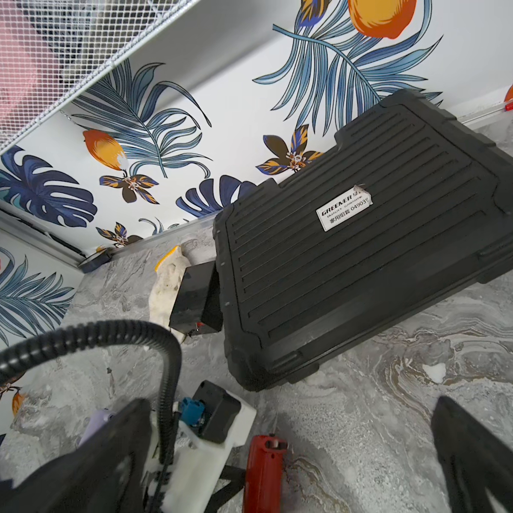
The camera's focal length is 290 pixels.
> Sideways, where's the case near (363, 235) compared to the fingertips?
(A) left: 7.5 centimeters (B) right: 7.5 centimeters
B
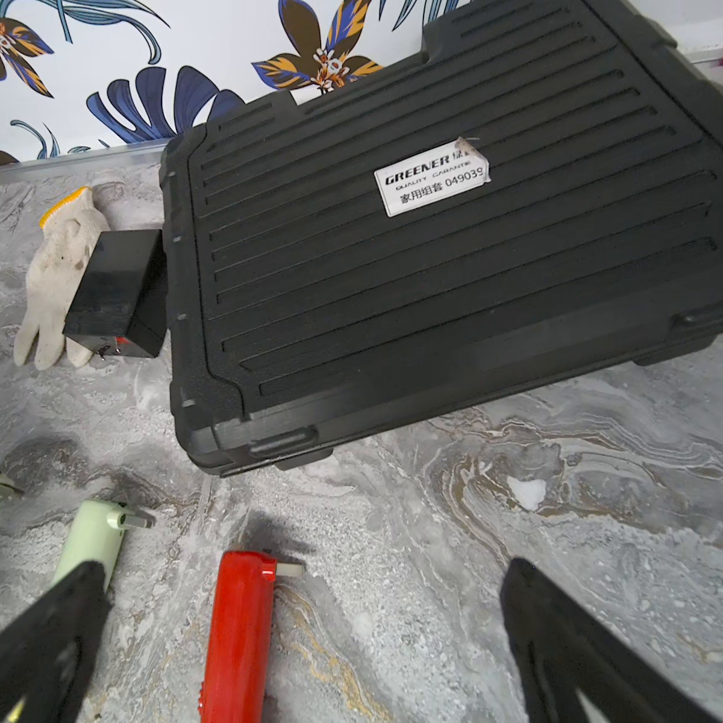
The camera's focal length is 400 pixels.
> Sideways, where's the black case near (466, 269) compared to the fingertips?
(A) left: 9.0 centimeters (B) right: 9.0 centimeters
B
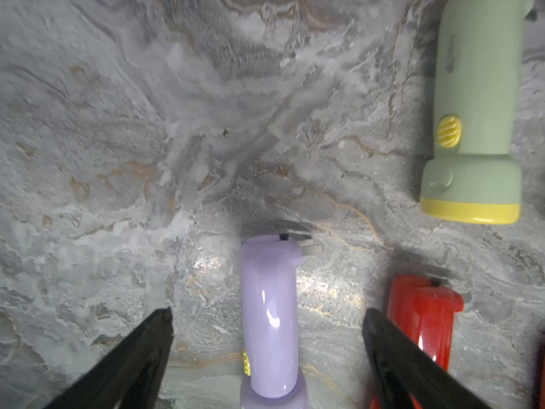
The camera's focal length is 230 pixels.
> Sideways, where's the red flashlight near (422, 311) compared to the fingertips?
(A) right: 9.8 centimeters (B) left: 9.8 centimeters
A
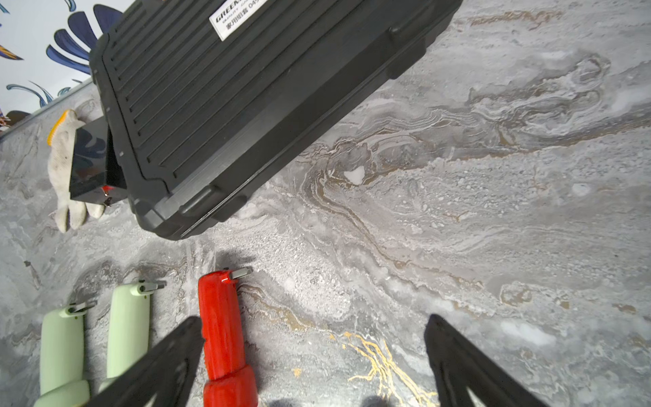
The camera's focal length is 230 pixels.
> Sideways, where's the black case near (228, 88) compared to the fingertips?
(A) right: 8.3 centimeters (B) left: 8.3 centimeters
B
